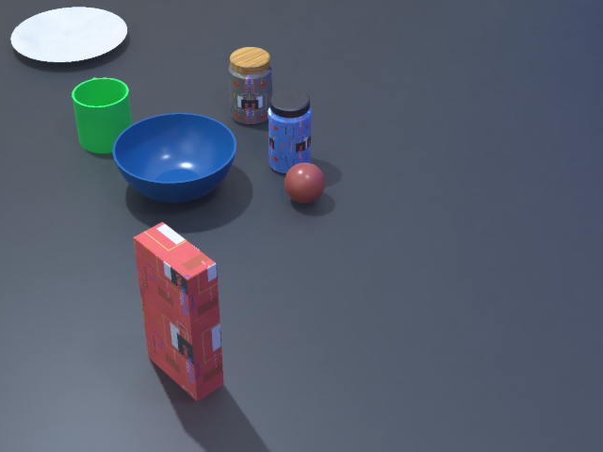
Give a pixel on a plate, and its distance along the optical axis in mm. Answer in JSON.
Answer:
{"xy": [69, 34], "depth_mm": 1728}

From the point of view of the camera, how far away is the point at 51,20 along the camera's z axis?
5.743ft

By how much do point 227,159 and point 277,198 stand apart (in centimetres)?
9.0

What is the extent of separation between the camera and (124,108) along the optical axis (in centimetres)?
142.9

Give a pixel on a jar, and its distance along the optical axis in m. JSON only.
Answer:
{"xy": [289, 130], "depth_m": 1.359}

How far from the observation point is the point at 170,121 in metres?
1.417

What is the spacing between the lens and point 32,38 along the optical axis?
170.7cm

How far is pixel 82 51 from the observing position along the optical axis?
1.681m

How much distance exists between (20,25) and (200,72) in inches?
13.83

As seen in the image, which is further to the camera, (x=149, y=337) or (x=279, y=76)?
(x=279, y=76)

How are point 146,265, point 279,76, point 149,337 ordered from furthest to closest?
point 279,76
point 149,337
point 146,265

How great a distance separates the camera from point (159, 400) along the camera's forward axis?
1.083 meters

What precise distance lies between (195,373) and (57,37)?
2.915 feet

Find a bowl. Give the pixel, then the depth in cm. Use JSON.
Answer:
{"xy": [175, 155], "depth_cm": 142.4}

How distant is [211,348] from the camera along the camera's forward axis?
1.052 m

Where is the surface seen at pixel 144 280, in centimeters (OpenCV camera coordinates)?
(-16.8, 5.8, 104.3)

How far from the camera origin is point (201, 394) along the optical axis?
1.079 meters

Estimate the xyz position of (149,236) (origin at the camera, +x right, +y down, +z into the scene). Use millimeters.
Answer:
(-159, 11, 1017)

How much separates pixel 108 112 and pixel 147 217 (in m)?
0.183

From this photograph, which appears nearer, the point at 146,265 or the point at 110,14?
the point at 146,265
